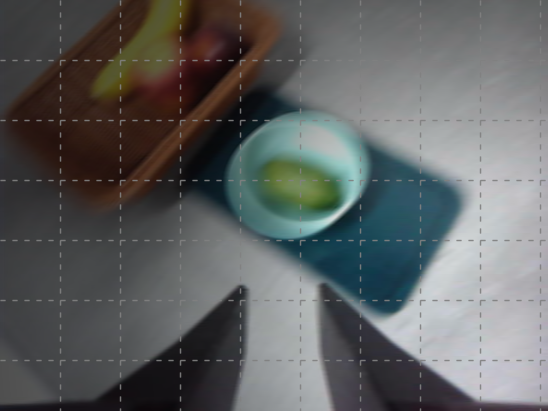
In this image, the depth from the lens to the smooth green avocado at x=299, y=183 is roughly 13.9 inches.
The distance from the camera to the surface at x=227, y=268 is 15.4 inches.
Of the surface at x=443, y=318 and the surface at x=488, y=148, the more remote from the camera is the surface at x=488, y=148.
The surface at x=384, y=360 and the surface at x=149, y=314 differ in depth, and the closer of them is the surface at x=384, y=360.
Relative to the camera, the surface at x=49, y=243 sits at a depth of 16.8 inches.
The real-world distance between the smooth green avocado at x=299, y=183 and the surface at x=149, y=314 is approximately 7.8 inches.
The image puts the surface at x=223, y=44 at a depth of 16.5 inches.
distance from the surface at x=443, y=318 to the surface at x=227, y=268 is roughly 8.2 inches
